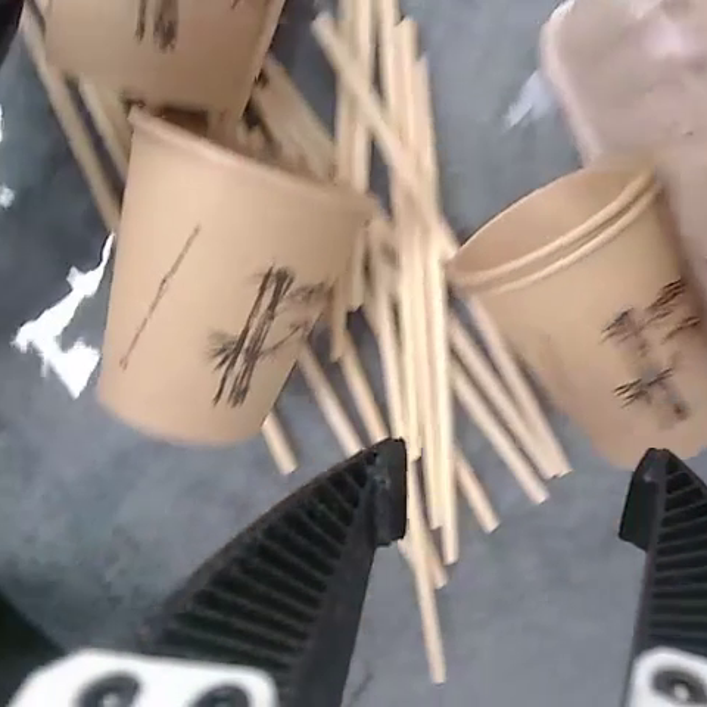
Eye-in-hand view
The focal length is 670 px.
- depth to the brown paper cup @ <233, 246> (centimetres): 18.2
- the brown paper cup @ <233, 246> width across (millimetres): 58
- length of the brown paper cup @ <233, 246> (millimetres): 85
